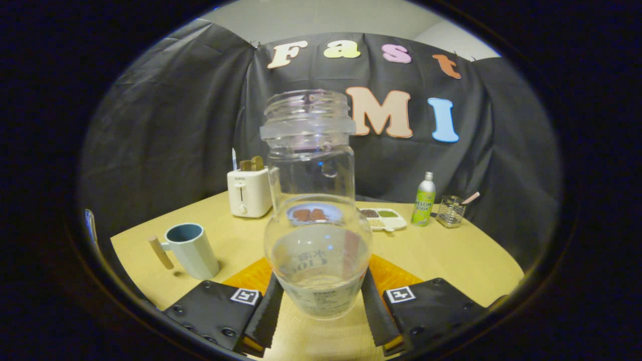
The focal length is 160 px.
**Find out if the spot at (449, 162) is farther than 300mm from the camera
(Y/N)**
Y

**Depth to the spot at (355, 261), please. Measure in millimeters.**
It's roughly 79mm from the lens.

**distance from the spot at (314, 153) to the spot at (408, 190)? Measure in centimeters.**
Approximately 84.5cm.

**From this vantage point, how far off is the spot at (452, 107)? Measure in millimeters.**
Estimated at 608mm.

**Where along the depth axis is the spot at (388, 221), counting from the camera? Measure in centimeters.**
The camera is 47.9cm from the spot at (388, 221).

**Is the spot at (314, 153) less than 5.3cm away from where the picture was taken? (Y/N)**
N

